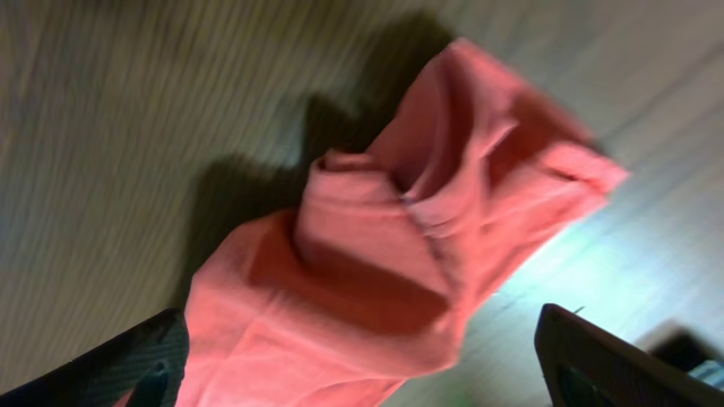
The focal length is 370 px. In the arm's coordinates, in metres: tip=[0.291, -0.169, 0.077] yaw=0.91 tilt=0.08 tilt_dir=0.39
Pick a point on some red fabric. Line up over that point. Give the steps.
Red fabric: at (343, 286)
Where the gripper would land: (349, 223)
Error right in the image ≈ -0.003 m
Error up in the image ≈ -0.027 m
Image right, in the arm's axes = (cos(yaw), sin(yaw)) = (cos(0.91), sin(0.91)) = (0.614, 0.790)
Image up, in the arm's axes = (-sin(yaw), cos(yaw)) = (-0.790, 0.614)
Move = error right × image right + error up × image up = -0.003 × (0.614, 0.790) + (-0.027) × (-0.790, 0.614) = (0.019, -0.019) m
Target = tip + move = (0.291, -0.169) + (0.019, -0.019) = (0.310, -0.188) m
Distance to move = √(0.019² + (-0.019)²) = 0.027 m
Lined up to begin with (within 0.02 m)? 0.027 ≥ 0.02, so no
